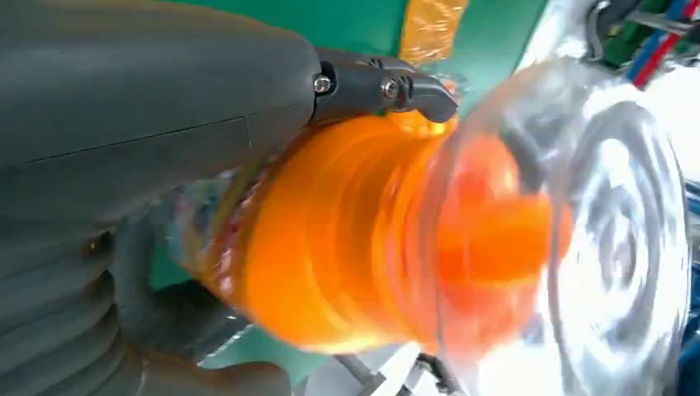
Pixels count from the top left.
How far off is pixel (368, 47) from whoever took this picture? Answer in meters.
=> That's 0.378 meters.
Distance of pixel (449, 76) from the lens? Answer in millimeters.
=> Pixel (449, 76) sits about 516 millimeters away.
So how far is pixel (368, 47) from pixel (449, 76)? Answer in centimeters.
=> ~18.5 centimeters
